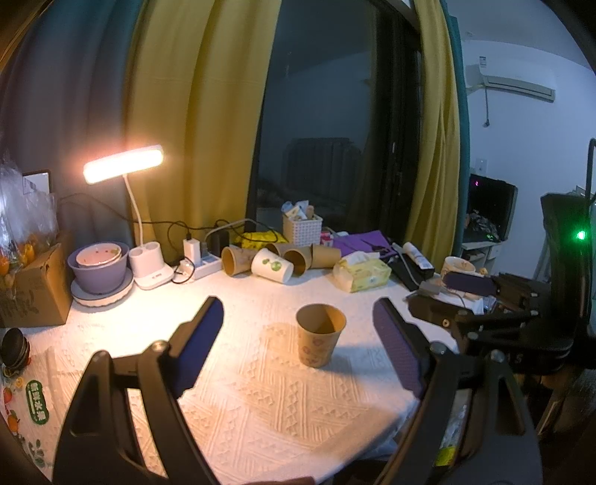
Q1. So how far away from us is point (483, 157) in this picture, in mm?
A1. Roughly 1349 mm.

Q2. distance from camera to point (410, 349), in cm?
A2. Roughly 7.3 cm.

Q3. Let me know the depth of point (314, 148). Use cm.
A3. Roughly 86.0 cm.

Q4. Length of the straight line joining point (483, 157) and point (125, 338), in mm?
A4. Roughly 2338 mm.

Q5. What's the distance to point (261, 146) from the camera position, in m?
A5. Roughly 0.680 m.

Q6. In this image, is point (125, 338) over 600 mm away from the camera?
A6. No.

